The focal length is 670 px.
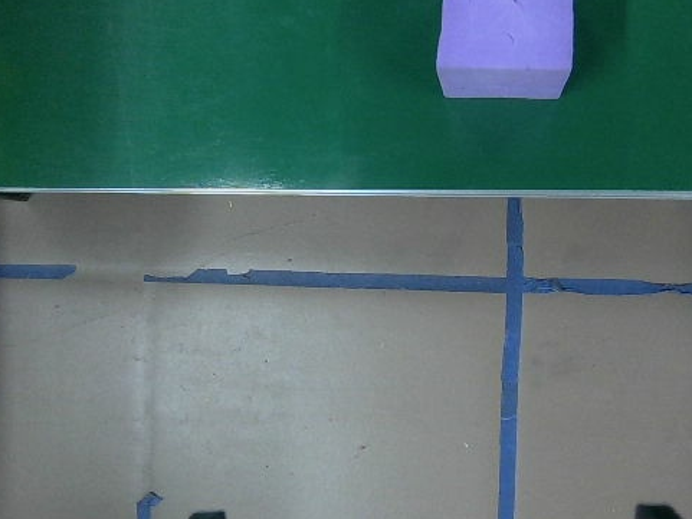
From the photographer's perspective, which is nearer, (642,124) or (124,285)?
(642,124)

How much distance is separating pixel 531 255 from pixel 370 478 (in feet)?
0.594

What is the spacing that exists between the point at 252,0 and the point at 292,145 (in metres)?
0.084

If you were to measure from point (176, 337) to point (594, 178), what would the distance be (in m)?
0.292

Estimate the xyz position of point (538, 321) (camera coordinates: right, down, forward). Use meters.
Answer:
(0.123, 0.039, 0.416)

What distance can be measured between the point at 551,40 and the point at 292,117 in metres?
0.142

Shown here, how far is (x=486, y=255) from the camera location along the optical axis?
42.3 cm

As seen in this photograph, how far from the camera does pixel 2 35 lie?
406 mm

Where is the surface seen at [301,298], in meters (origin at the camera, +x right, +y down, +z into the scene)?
(-0.030, 0.026, 0.447)

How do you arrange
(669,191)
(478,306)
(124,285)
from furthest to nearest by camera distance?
(124,285)
(478,306)
(669,191)

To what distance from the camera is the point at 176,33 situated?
384mm

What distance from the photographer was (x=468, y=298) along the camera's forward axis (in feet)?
1.396

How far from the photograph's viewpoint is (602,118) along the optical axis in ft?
1.105

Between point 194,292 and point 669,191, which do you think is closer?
point 669,191

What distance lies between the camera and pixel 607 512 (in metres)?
0.408

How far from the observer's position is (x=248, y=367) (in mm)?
455

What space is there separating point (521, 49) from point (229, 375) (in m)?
0.283

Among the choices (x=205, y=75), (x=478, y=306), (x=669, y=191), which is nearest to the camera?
(x=669, y=191)

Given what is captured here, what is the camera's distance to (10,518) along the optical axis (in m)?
0.491

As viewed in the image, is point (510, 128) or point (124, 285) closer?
point (510, 128)

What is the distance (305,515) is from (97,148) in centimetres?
26.9

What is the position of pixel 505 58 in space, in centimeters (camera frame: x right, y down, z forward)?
(7.3, -9.2, 30.5)

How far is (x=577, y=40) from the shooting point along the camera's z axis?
1.114 ft
